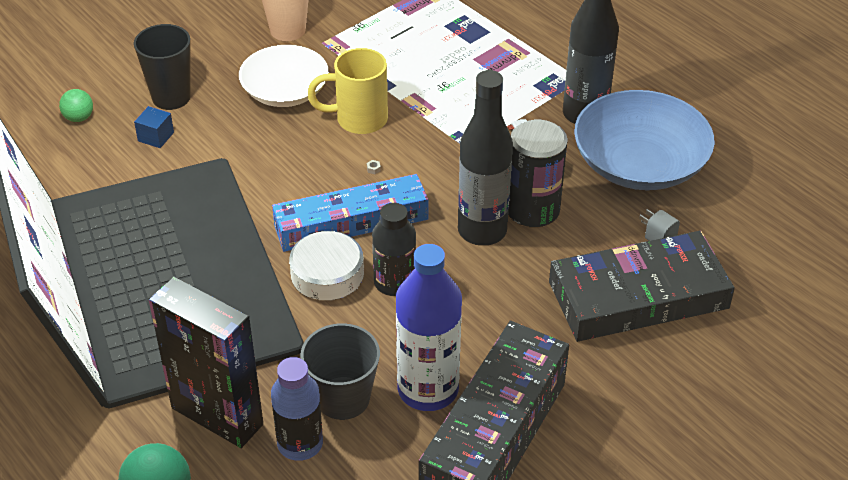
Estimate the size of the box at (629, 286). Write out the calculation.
Physical span ≈ 19.2 cm
Edges: (558, 302), (722, 267)
Apparent span = sqrt((722 - 558)^2 + (302 - 267)^2) = 168 px
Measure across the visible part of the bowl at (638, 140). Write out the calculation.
Physical span ≈ 17.0 cm
Edges: (576, 140), (713, 140)
Apparent span = 713 - 576 = 137 px
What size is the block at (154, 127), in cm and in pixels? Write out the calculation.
Physical span ≈ 5.1 cm
Edges: (134, 121), (172, 133)
Apparent span = sqrt((172 - 134)^2 + (133 - 121)^2) = 40 px
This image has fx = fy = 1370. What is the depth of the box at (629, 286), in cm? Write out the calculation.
Distance = focal length * physical span / apparent span = 1370 * 19.2 / 168 = 156.6 cm
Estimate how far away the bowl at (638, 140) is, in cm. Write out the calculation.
Distance = focal length * physical span / apparent span = 1370 * 17.0 / 137 = 170.0 cm
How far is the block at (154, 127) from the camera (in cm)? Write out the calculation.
Distance = focal length * physical span / apparent span = 1370 * 5.1 / 40 = 174.7 cm
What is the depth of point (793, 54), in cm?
189.6
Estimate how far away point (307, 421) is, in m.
1.380
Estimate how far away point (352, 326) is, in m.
1.451
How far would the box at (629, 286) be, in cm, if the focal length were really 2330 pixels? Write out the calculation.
Distance = focal length * physical span / apparent span = 2330 * 19.2 / 168 = 266.3 cm
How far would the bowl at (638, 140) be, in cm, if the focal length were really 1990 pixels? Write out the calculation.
Distance = focal length * physical span / apparent span = 1990 * 17.0 / 137 = 246.9 cm
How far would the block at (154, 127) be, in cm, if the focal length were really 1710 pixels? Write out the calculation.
Distance = focal length * physical span / apparent span = 1710 * 5.1 / 40 = 218.0 cm
